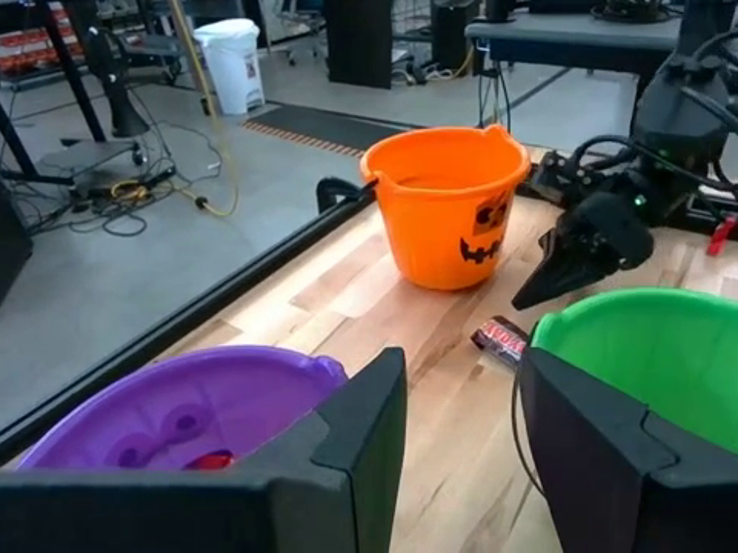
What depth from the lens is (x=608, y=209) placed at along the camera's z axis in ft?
1.133

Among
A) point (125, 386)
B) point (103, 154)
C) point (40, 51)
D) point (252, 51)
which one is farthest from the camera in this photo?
point (40, 51)

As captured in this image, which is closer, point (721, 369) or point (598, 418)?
point (598, 418)

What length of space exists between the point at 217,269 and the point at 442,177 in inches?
71.48

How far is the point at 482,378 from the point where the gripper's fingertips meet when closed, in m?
0.332

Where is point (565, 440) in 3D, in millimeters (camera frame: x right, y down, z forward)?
(32, 27, 78)

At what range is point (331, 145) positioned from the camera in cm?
330.7

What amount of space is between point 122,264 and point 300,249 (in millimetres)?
2008

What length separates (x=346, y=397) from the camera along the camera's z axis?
0.081m

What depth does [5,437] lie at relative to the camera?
0.421 meters

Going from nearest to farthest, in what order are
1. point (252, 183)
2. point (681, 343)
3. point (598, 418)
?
point (598, 418), point (681, 343), point (252, 183)

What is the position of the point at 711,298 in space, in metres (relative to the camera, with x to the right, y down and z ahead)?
(0.208, 0.014, 0.282)

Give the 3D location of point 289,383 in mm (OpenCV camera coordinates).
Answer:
(-44, 60, 285)

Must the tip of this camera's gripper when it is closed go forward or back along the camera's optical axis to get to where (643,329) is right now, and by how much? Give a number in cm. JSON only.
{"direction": "forward", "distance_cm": 20.1}

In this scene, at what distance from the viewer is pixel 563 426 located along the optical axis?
3.09 inches

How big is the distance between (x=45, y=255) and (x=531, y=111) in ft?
9.992

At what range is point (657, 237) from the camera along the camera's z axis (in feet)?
1.845

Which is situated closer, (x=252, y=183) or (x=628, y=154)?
(x=628, y=154)

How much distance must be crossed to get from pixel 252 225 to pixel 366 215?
193.8 cm

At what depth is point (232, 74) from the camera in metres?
3.859

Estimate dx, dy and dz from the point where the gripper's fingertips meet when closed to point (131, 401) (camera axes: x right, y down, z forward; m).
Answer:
(-0.150, 0.048, 0.176)

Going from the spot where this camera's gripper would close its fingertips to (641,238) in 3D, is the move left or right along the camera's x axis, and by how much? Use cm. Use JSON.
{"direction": "right", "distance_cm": 17.5}

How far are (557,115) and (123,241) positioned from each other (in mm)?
2772

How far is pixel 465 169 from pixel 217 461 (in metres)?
0.393

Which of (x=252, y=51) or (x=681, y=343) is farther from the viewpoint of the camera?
(x=252, y=51)

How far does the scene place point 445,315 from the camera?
1.631ft

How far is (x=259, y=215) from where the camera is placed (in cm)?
260.0
